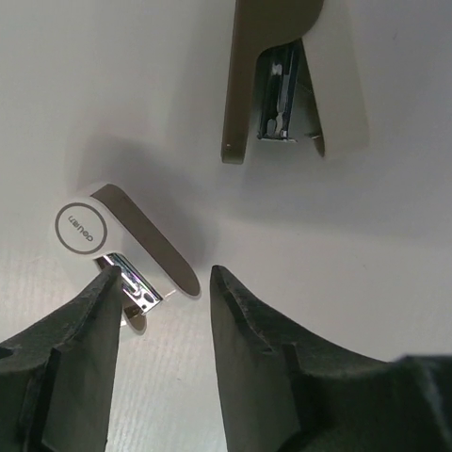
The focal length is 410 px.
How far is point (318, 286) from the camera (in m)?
0.175
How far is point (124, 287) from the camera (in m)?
0.164
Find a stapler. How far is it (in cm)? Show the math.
Pixel: (292, 51)
Opposite edges: (228, 81), (359, 81)
Size in the image = 359 - 228 = 131 px
Real size ≈ 4.2 cm
Distance = focal length * real size / size in the image = 410 * 4.2 / 131 = 13.1 cm
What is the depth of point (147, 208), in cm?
17.6
